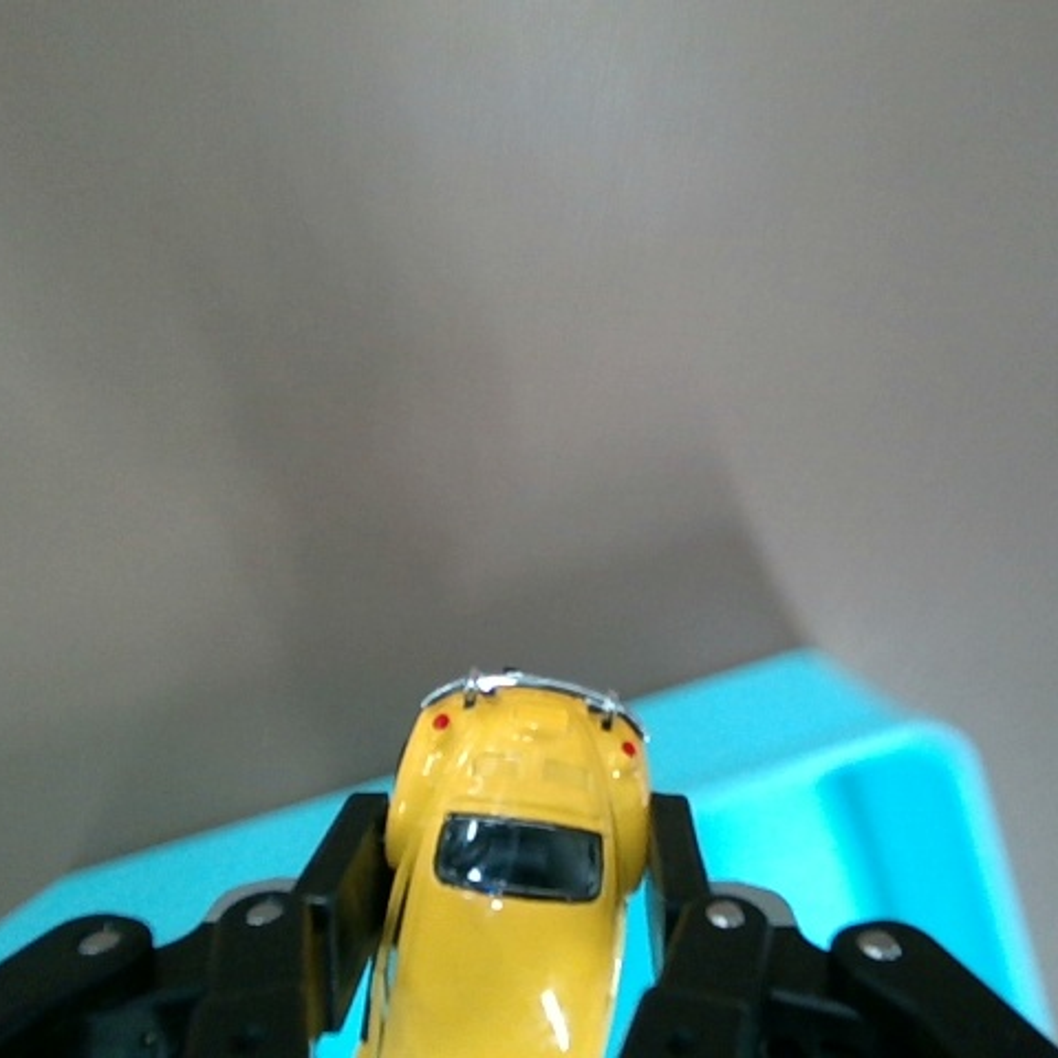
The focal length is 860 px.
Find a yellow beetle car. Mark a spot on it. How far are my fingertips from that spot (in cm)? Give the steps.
Where the fingertips would meet: at (522, 843), depth ≈ 16.4 cm
Yellow beetle car: at (521, 794), depth ≈ 13.9 cm
Ahead = object depth − fingertip depth = 13.9 − 16.4 = -2.5 cm
Right of the fingertips ≈ 0.1 cm
Down from the fingertips ≈ -1.7 cm
Distance = √(ahead² + right² + down²) = √((-2.5)² + 0.1² + (-1.7)²) = 3.0 cm
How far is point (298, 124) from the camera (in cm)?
27.5
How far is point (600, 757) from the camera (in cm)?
14.7
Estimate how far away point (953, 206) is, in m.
0.278
